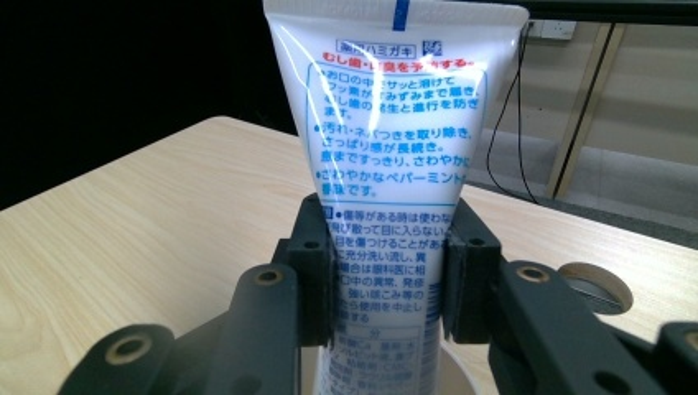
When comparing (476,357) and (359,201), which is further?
(476,357)

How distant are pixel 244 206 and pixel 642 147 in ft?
4.441

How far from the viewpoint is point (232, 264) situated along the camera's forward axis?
311mm

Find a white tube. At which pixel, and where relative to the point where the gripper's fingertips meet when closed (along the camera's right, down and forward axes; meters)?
[387,148], offset (0.000, -0.017, -0.036)

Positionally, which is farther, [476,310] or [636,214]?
[636,214]

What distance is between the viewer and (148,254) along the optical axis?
1.075ft

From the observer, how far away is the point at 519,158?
1.416 m

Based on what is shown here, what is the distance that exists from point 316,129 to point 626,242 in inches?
13.23

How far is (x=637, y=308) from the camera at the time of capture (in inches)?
9.87

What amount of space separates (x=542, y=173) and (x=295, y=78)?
5.057 feet

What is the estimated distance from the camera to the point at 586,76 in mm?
1129

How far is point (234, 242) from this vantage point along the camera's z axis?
0.334 meters

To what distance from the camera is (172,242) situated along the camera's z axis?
0.340 m

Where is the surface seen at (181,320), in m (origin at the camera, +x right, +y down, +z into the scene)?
(-0.125, 0.092, 0.267)

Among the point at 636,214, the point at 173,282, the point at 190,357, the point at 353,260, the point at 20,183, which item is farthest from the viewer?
the point at 636,214

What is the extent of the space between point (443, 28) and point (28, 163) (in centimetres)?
95.9

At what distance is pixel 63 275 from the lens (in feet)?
1.026

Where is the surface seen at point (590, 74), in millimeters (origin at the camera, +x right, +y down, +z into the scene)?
(764, -386, 1122)
